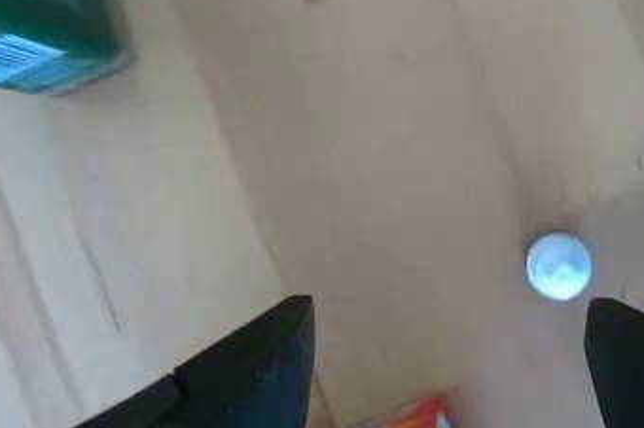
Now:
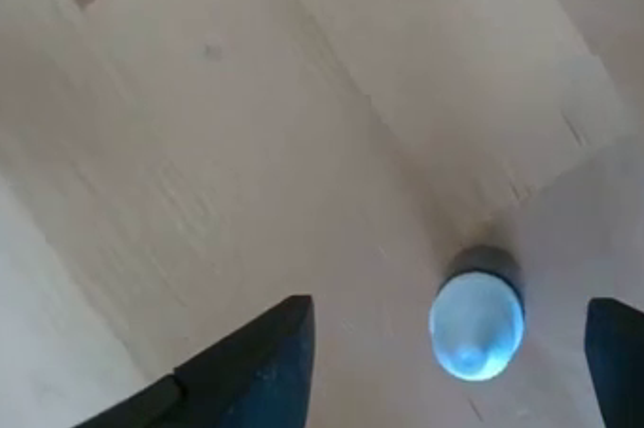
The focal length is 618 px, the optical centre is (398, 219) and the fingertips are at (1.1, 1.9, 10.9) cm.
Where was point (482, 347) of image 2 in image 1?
[566, 275]
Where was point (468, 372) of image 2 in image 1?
[552, 290]
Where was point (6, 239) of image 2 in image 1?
[201, 158]
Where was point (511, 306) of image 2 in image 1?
[586, 259]
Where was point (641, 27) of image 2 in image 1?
out of view
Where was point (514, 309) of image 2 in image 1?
[587, 261]
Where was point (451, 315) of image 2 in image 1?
[544, 257]
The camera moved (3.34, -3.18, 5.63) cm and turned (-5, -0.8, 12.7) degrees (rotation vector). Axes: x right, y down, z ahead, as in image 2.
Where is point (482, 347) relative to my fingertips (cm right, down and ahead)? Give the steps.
Same point in image 1: (566, 275)
Lens distortion: small
With the camera's turn undone = (566, 275) rotated by (5, 0.8, -12.7) degrees = (577, 182)
Parallax in y = 182 - 347 = -165 px
Pixels from centre = 182 - 219 = -37 px
Depth = (focal length × move down - pixels from centre × move ahead) / parallax = (618 × (-3.18) - (-37) × 5.63) / (-165) = (-1965.24 - (-208.31)) / (-165) = -1756.93 / (-165) = 10.6 cm
Right of the camera = (x - centre x) × depth / focal length = (482 - 398) × 10.6 / 618 = 1.4 cm
Down from the camera = (y - centre y) × depth / focal length = (347 - 219) × 10.6 / 618 = 2.2 cm
From the fingertips = (right, down, depth) - fingertips = (1.4, 2.2, 10.6) - (1.1, 1.9, 10.9) = (0.3, 0.3, -0.3) cm
Between the fingers? yes
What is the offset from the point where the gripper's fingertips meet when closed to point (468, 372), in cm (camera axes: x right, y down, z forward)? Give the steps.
Same point in image 1: (552, 290)
Lens distortion: small
With the camera's turn undone = (552, 290) rotated by (5, 0.8, -12.7) degrees = (566, 200)
Parallax in y = 200 - 372 = -172 px
Pixels from centre = 200 - 219 = -19 px
Depth = (focal length × move down - pixels from centre × move ahead) / parallax = (618 × (-3.18) - (-19) × 5.63) / (-172) = (-1965.24 - (-106.97)) / (-172) = -1858.27 / (-172) = 10.8 cm
Right of the camera = (x - centre x) × depth / focal length = (468 - 398) × 10.8 / 618 = 1.2 cm
Down from the camera = (y - centre y) × depth / focal length = (372 - 219) × 10.8 / 618 = 2.7 cm
From the fingertips = (right, down, depth) - fingertips = (1.2, 2.7, 10.8) - (1.1, 1.9, 10.9) = (0.1, 0.8, -0.1) cm
Between the fingers? yes
